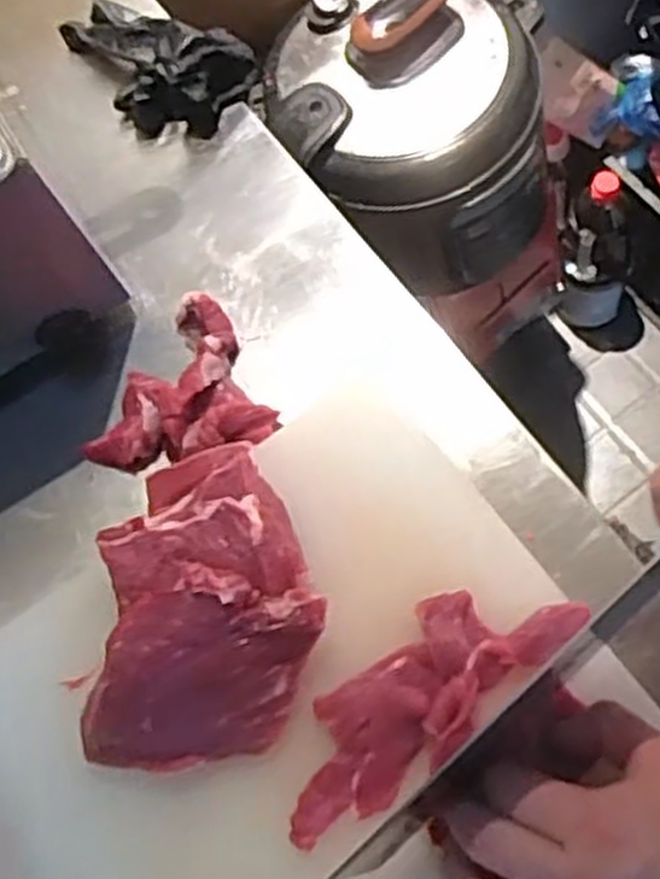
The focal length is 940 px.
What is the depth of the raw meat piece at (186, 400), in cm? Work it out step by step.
Endpoints: (216, 300), (96, 465)
Actual size ≈ 12.3 cm
Size in pixels = √((216 - 96)² + (465 - 300)²) = 204 px
Distance = focal length · actual size / size in pixels = 940 · 12.3 / 204 = 56.7 cm
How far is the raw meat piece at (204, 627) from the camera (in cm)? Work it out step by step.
Endpoints: (212, 449), (210, 763)
Actual size ≈ 16.4 cm
Size in pixels = √((212 - 210)² + (763 - 449)²) = 314 px
Distance = focal length · actual size / size in pixels = 940 · 16.4 / 314 = 49.1 cm
